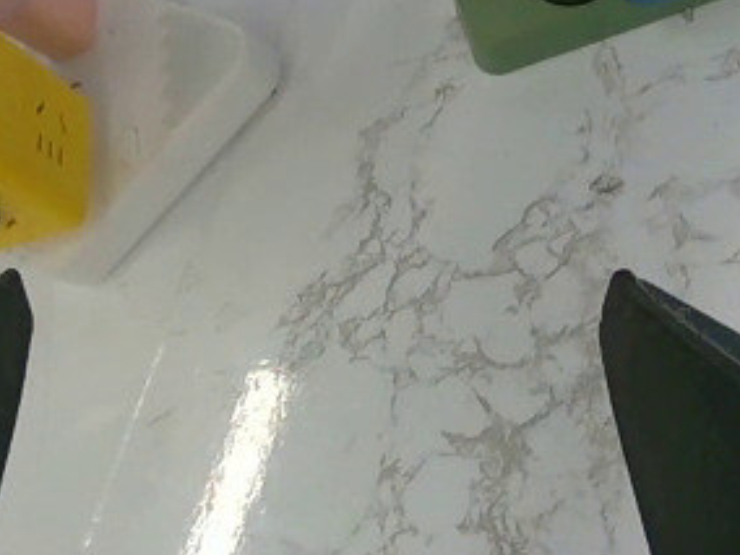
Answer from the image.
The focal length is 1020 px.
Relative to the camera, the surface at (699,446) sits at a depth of 12 cm.
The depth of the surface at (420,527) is 40 cm.
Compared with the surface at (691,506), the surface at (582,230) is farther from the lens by 30 cm.
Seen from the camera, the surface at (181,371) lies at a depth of 43 cm.
